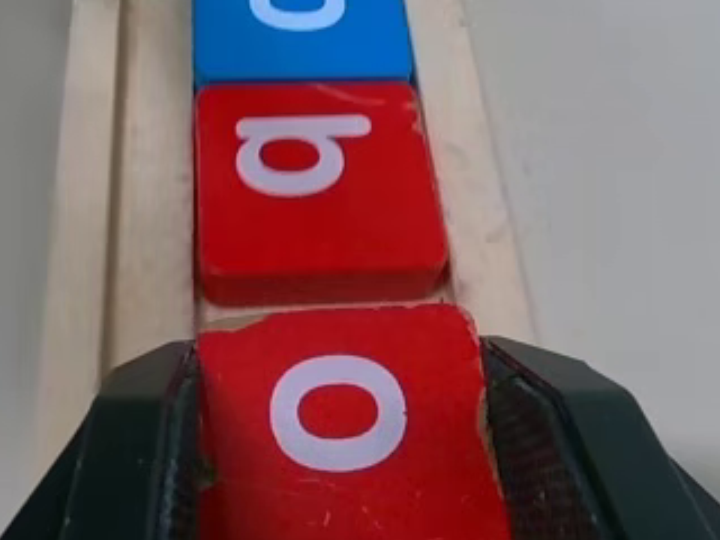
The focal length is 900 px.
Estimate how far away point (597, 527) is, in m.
0.066
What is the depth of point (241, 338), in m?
0.096
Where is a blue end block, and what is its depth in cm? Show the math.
Position in the image: (291, 7)
Opposite edges: (195, 9), (404, 4)
Size in pixels = √((404 - 195)² + (9 - 4)²) = 209 px
Physical size ≈ 3.1 cm
Distance = focal length × physical size / size in pixels = 900 × 3.1 / 209 = 13.3 cm
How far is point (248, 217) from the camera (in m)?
0.111
